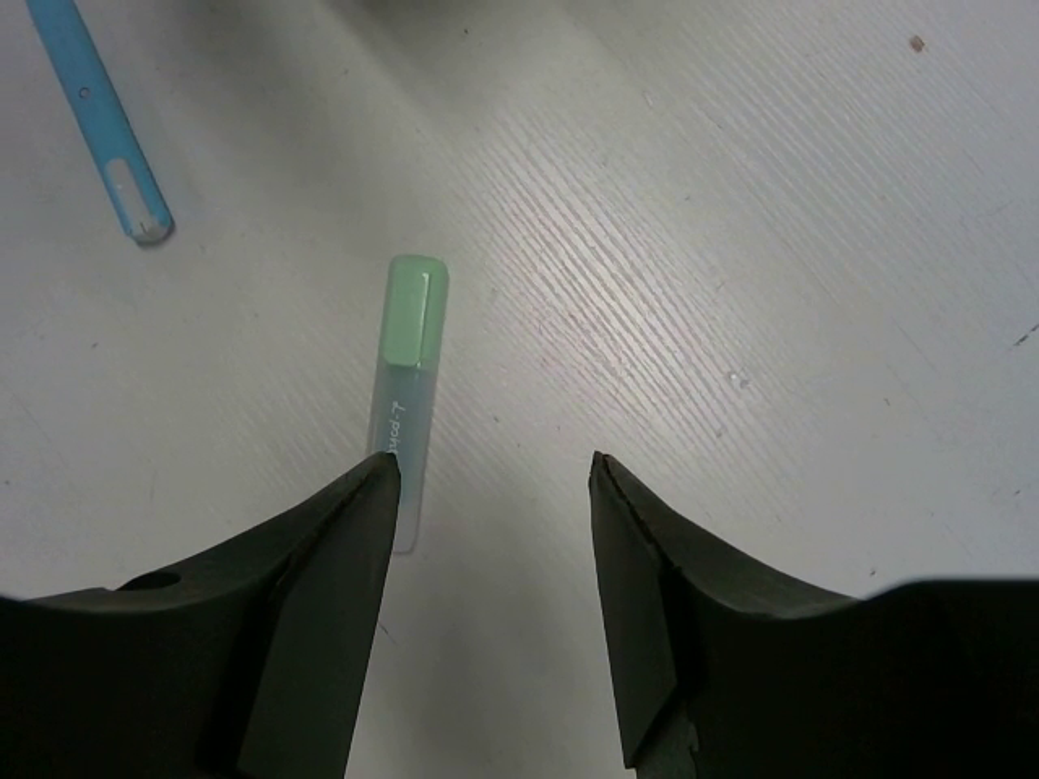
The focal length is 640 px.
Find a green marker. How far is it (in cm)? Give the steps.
Location: (406, 387)
Edge pixels: (373, 400), (432, 408)
Size in pixels = √((432 - 373)² + (408 - 400)²) = 60 px
Physical size ≈ 2.4 cm
Depth = focal length × physical size / size in pixels = 640 × 2.4 / 60 = 25.6 cm
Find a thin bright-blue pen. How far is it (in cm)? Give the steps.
Location: (104, 130)
Edge pixels: (78, 127), (123, 108)
Size in pixels = √((123 - 78)² + (127 - 108)²) = 49 px
Physical size ≈ 2.0 cm
Depth = focal length × physical size / size in pixels = 640 × 2.0 / 49 = 26.1 cm
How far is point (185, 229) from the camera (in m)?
0.269
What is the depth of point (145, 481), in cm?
26.6
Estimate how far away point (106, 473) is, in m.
0.267
